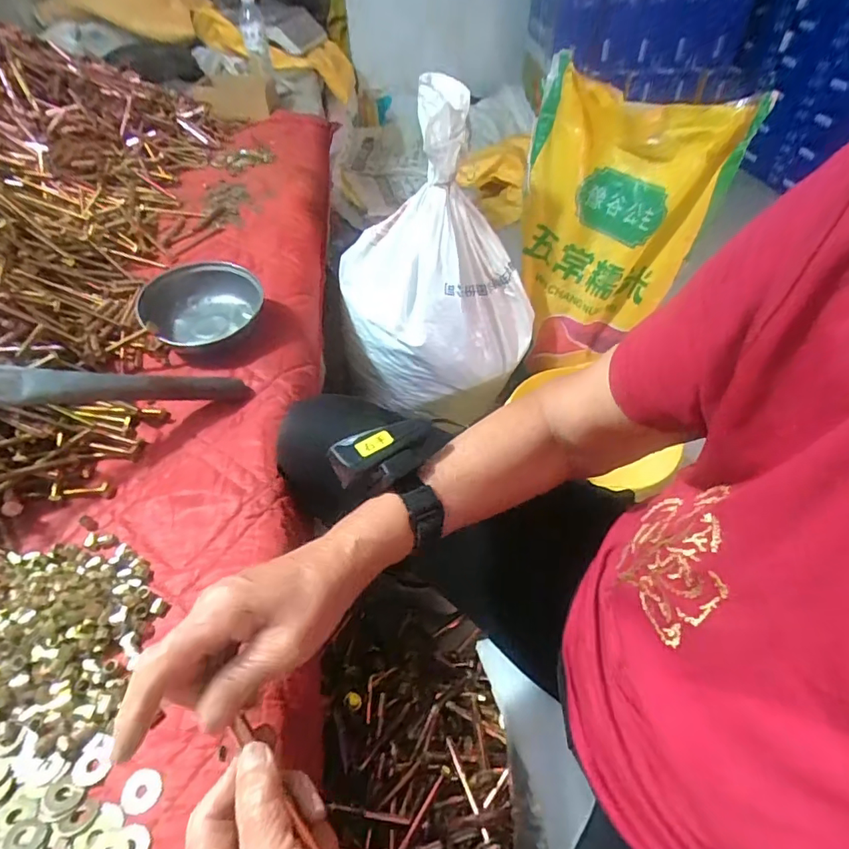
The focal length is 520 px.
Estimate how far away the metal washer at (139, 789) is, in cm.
32.1
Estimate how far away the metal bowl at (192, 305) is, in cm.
63.7
